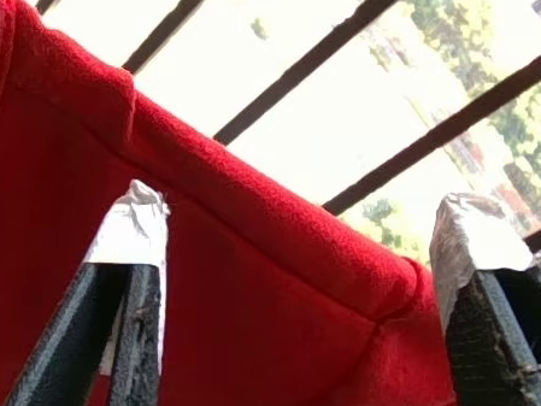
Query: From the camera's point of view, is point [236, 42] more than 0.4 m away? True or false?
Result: true
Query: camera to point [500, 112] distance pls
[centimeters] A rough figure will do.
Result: 70 cm or so.
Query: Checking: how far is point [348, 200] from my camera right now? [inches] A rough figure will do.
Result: Around 30 in.
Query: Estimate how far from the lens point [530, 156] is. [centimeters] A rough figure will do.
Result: It's about 71 cm away.
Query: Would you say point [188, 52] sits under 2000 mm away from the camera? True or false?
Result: true
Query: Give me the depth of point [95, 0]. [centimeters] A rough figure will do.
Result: I'd say 86 cm.
